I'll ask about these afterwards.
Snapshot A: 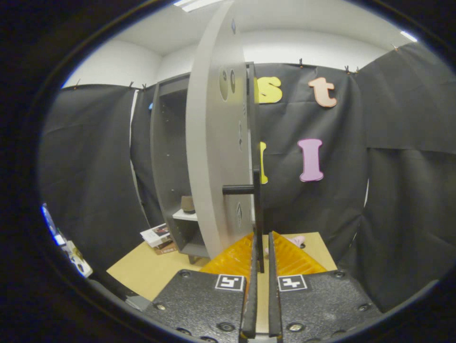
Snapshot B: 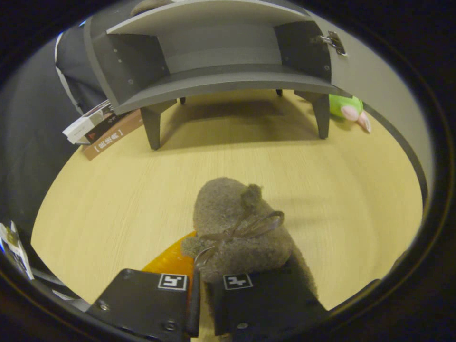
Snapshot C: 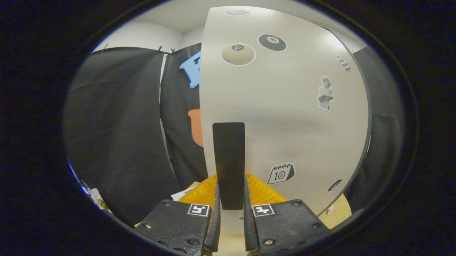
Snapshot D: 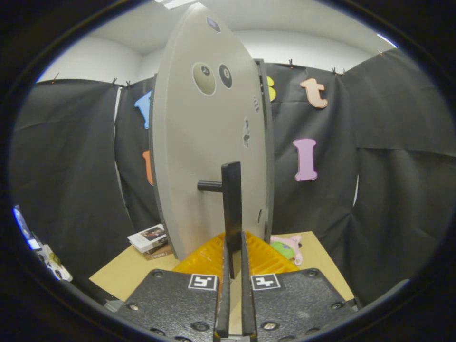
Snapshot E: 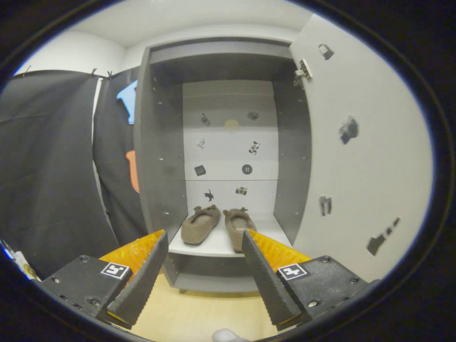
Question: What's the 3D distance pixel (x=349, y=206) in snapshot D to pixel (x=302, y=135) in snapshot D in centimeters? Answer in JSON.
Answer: {"estimate_cm": 73.7}

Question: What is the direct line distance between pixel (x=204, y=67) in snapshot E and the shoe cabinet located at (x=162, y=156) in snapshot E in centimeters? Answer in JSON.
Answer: {"estimate_cm": 35.8}

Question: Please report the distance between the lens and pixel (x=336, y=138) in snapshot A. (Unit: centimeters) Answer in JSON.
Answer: {"estimate_cm": 80.0}

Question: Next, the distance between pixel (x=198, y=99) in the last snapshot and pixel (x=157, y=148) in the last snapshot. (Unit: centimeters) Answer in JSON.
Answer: {"estimate_cm": 33.5}

